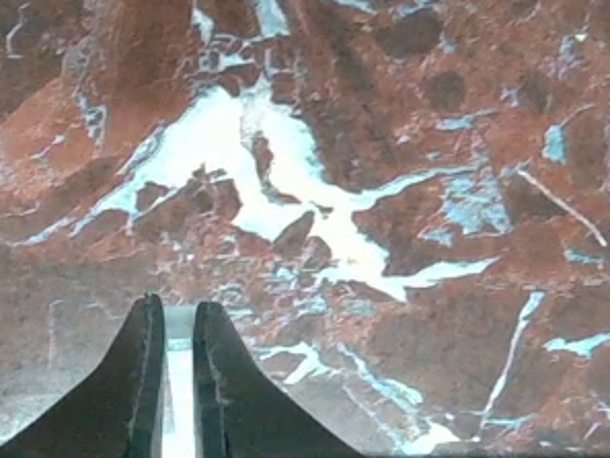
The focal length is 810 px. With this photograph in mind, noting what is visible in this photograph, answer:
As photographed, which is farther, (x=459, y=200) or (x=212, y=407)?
(x=459, y=200)

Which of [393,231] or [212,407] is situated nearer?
[212,407]

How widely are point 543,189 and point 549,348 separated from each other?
1.65 inches

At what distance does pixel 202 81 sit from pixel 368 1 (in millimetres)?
42

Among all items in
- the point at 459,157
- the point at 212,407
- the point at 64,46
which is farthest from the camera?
the point at 459,157

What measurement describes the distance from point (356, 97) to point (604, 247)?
7.4 centimetres

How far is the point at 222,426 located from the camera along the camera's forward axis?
8.8 cm

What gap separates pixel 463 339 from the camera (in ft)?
0.70

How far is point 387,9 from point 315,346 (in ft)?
0.27

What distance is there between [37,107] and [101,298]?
0.05 meters

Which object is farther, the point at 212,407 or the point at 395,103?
the point at 395,103

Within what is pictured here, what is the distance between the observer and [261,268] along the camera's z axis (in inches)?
7.81

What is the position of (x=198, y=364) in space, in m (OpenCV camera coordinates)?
(-0.015, 0.019, 0.112)

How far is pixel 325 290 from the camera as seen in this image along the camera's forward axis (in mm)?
203

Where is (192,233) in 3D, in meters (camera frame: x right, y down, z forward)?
(-0.028, 0.001, 0.193)

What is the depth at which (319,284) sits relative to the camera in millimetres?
202

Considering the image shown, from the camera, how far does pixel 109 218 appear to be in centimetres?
18.9

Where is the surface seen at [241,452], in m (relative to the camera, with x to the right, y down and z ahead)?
(-0.006, 0.022, 0.080)

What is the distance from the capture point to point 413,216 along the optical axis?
7.91 inches

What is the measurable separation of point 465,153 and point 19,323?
0.12 metres

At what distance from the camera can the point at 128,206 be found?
0.620 ft

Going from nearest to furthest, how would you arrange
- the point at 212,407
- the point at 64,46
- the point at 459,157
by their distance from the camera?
the point at 212,407 < the point at 64,46 < the point at 459,157

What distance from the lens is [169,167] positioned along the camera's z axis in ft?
0.62
